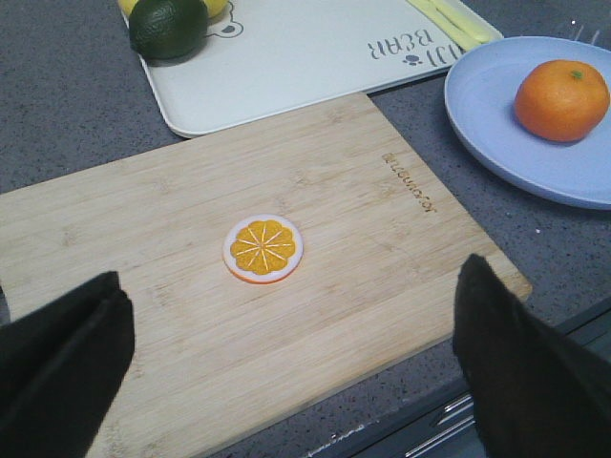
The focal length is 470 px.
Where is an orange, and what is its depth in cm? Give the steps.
Location: (560, 102)
Endpoints: (544, 137), (581, 62)
Size in the image = sqrt((581 - 544)**2 + (137 - 62)**2) = 84 px
Actual size ~ 6.9 cm
Depth = focal length * actual size / size in the image = 470 * 6.9 / 84 = 38.6 cm
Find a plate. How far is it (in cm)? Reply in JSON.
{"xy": [569, 174], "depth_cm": 39.4}
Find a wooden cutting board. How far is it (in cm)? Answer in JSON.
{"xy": [234, 353], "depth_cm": 28.9}
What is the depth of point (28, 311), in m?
0.302
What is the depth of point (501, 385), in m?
0.085
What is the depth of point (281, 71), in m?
0.492
